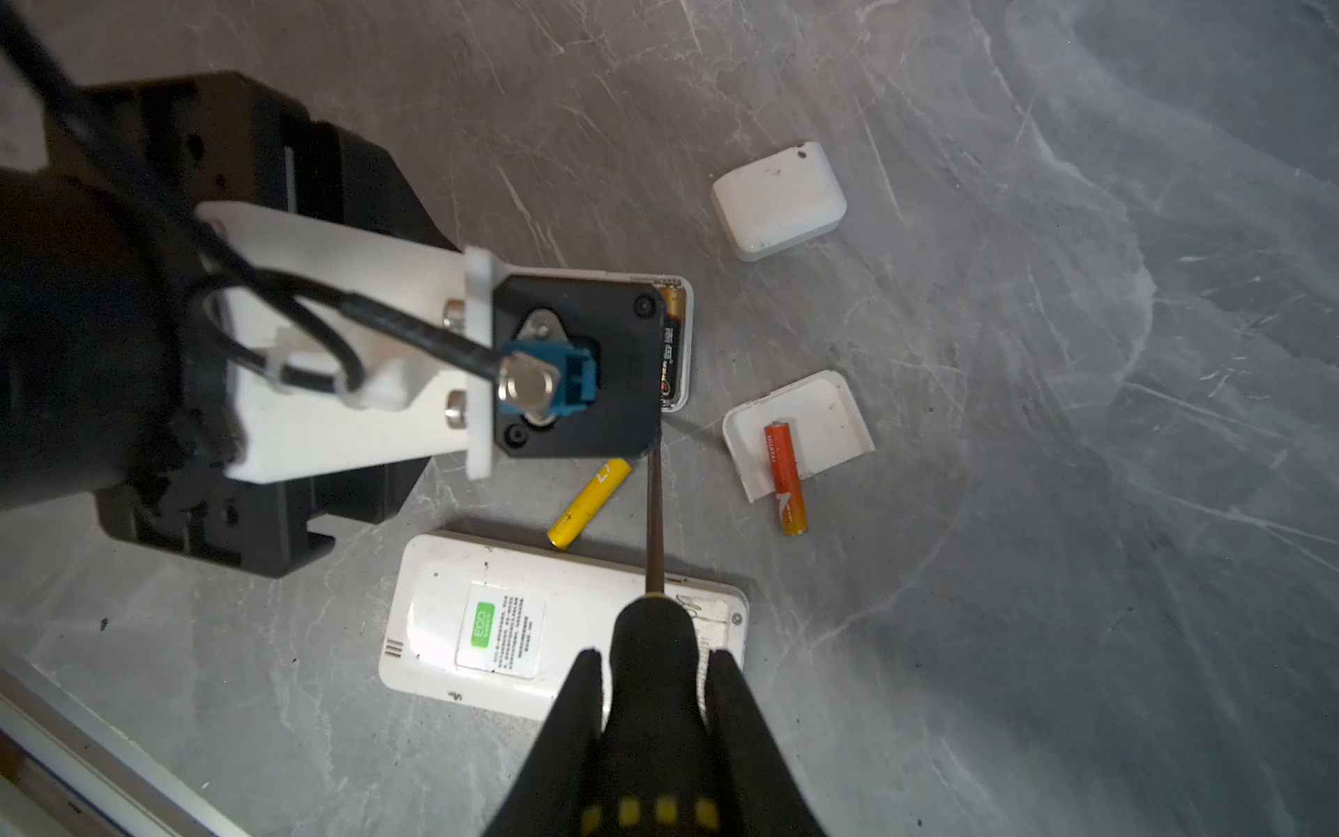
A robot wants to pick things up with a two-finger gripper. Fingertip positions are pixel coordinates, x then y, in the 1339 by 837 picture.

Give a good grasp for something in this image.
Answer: [[753, 151], [803, 268]]

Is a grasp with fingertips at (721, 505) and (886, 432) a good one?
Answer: Yes

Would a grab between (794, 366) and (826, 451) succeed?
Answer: Yes

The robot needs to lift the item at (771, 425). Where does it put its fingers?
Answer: [[714, 485], [882, 421]]

